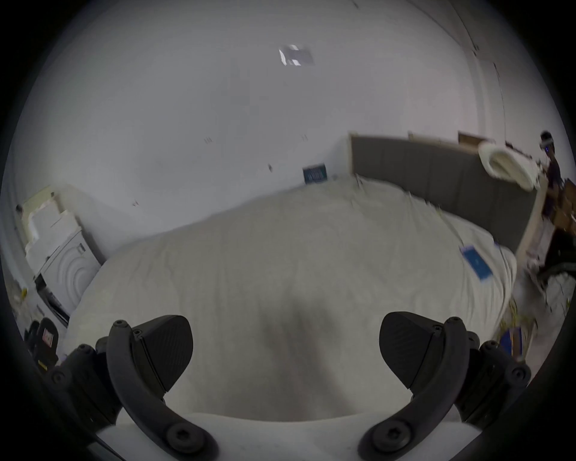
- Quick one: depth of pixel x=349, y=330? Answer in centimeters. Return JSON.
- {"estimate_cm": 31.0}
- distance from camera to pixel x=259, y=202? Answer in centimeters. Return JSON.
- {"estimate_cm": 100.0}
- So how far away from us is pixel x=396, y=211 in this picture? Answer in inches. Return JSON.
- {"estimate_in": 24.2}
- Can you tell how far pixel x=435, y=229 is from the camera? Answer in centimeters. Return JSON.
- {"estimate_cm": 47.2}
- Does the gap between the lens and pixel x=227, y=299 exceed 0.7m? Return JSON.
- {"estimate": false}
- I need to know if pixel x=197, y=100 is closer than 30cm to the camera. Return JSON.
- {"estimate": false}
